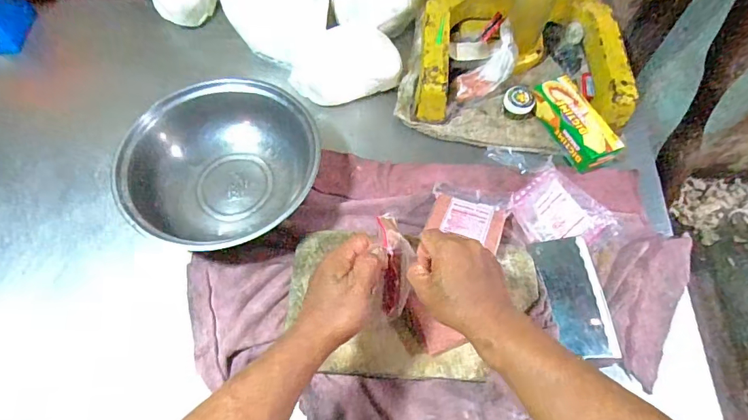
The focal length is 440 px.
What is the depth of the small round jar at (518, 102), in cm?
75.3
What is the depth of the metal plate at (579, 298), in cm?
62.0
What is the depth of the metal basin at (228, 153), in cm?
64.1
